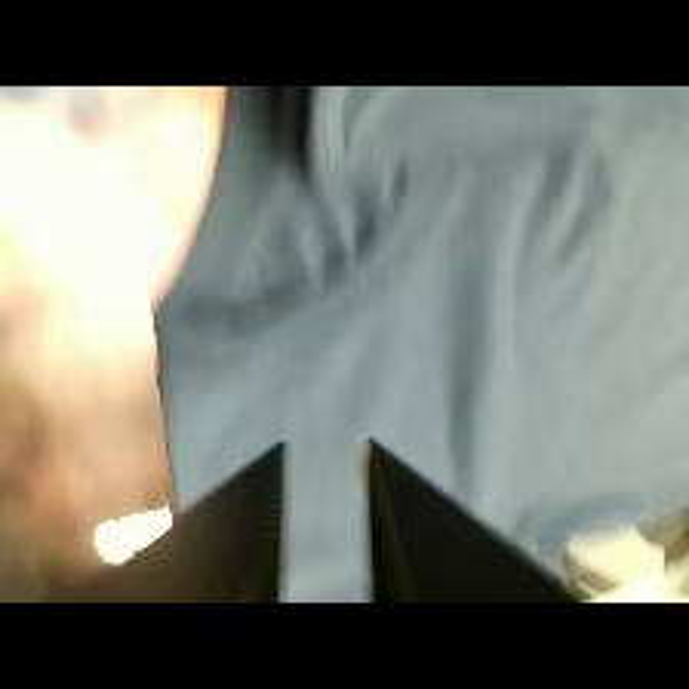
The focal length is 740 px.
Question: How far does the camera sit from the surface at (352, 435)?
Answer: 353 mm

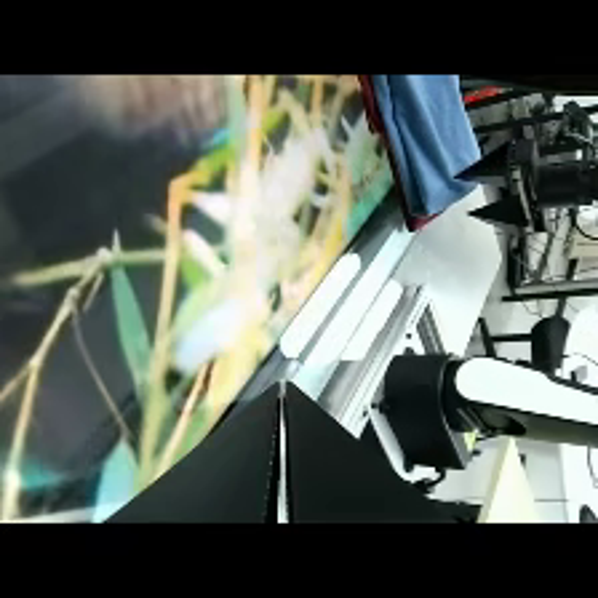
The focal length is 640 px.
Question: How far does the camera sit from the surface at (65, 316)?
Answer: 468 mm

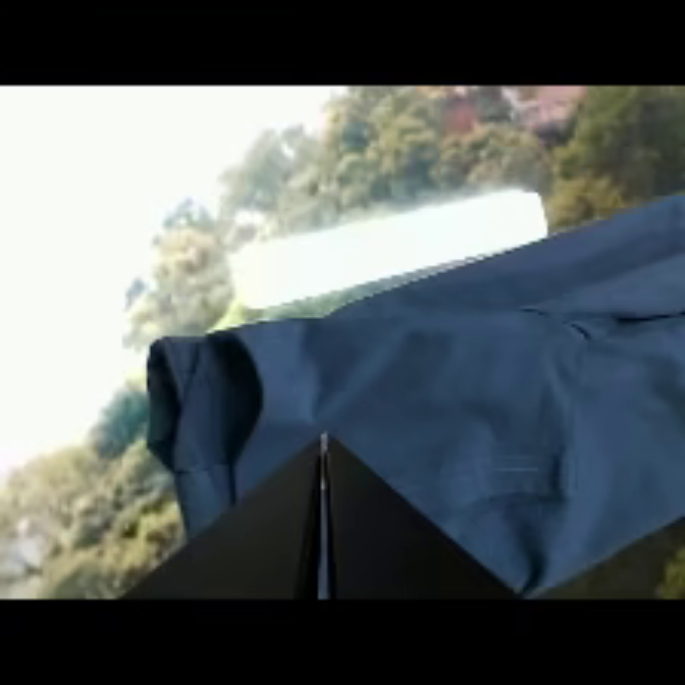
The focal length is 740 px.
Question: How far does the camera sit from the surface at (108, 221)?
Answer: 369 mm

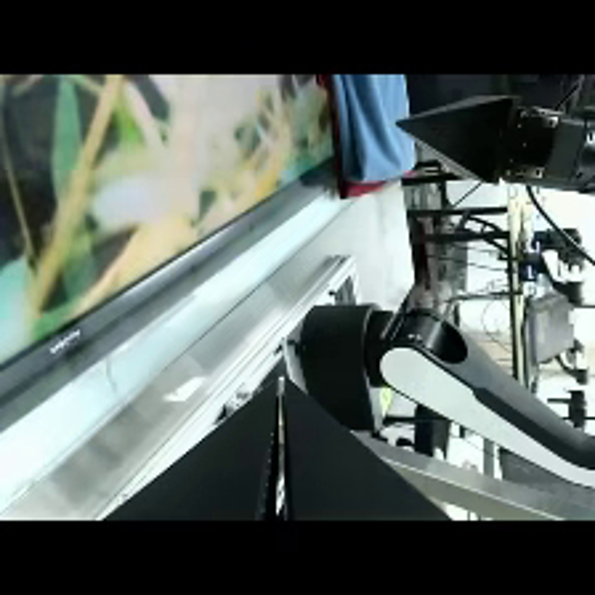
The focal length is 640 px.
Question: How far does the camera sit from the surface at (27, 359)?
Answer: 392 mm

